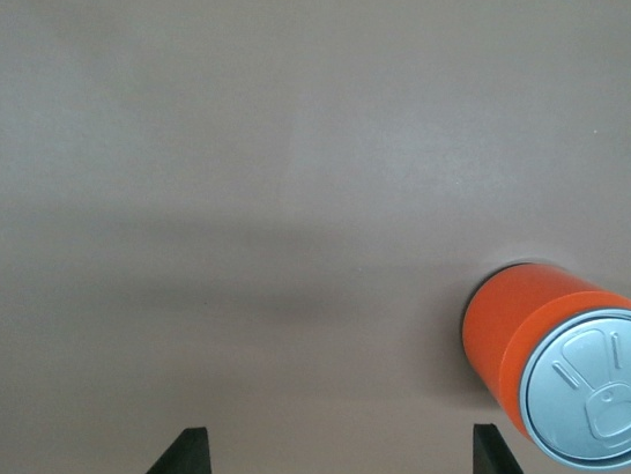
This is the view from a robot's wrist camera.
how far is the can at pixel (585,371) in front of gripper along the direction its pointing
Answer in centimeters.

24.2 cm

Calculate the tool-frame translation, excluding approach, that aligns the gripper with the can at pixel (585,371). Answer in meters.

Right 0.212 m, down 0.065 m

